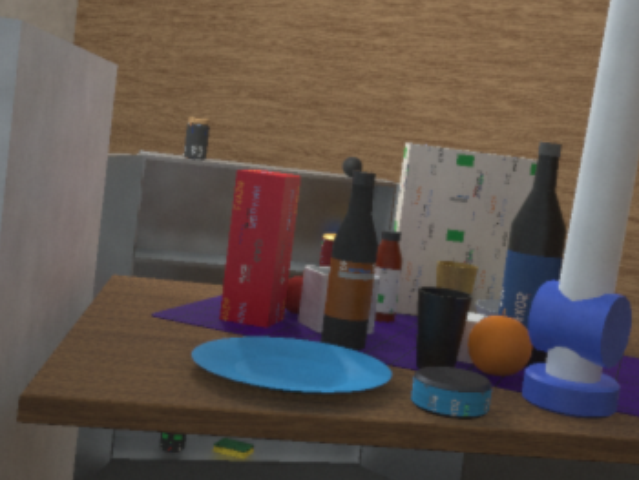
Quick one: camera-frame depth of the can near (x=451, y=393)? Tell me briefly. About 94 centimeters.
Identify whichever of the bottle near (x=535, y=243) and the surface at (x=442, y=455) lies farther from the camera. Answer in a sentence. I think the surface at (x=442, y=455).
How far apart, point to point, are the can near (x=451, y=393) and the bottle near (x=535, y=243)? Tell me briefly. approx 33 centimeters
